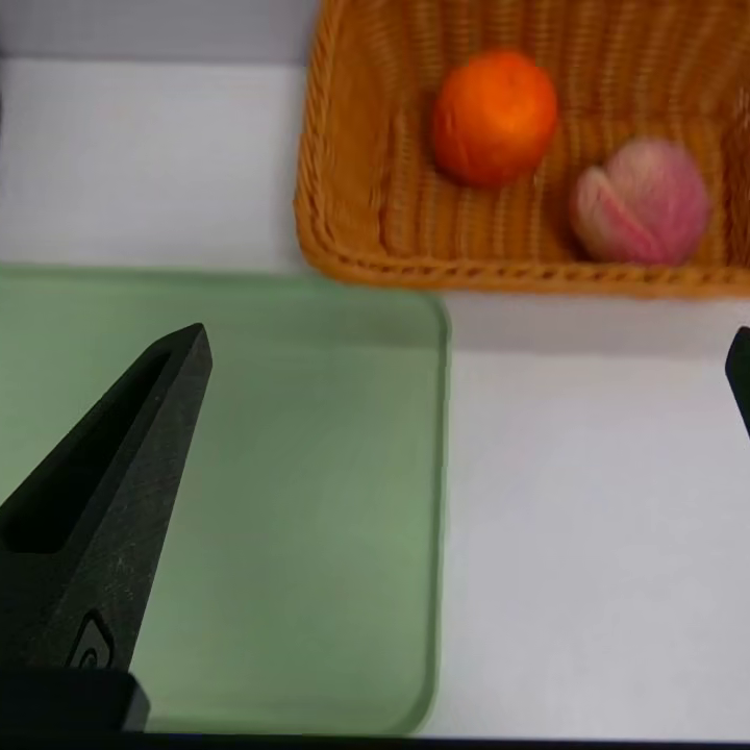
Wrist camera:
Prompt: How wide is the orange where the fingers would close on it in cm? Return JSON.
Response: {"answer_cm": 7.1}

